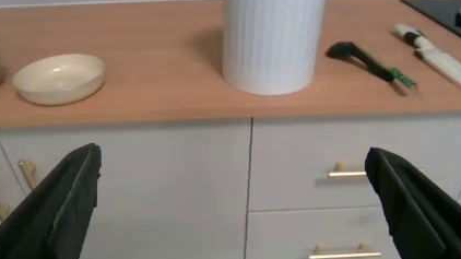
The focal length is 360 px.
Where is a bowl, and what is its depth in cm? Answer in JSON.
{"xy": [61, 79], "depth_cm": 57.0}
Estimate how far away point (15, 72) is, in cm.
58.4
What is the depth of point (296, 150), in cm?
57.2
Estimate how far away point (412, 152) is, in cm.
58.4
